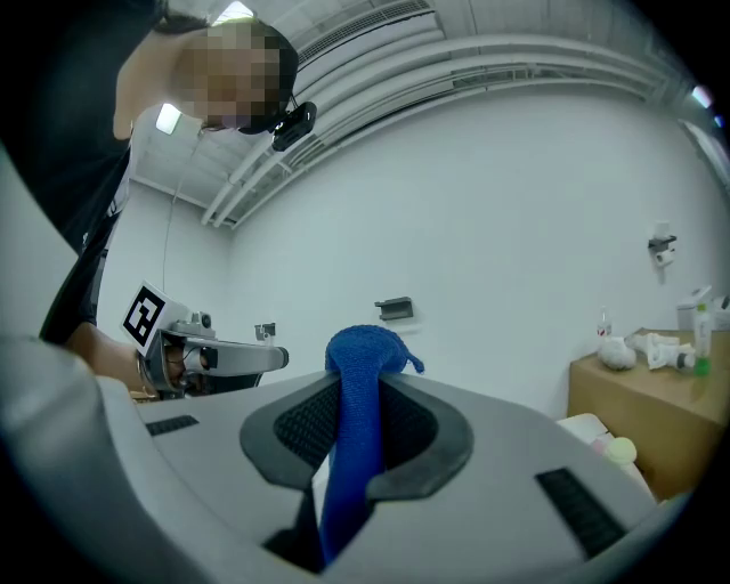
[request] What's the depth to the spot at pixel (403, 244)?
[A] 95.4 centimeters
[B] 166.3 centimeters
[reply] A
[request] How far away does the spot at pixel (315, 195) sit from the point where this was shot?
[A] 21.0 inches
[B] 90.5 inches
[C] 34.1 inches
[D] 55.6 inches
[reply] D
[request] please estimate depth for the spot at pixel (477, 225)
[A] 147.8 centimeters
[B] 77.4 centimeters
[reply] B
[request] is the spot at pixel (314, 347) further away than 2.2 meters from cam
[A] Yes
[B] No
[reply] B
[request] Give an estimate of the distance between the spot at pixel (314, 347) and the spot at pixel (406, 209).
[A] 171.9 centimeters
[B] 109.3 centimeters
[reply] B
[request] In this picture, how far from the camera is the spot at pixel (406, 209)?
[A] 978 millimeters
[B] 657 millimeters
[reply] A
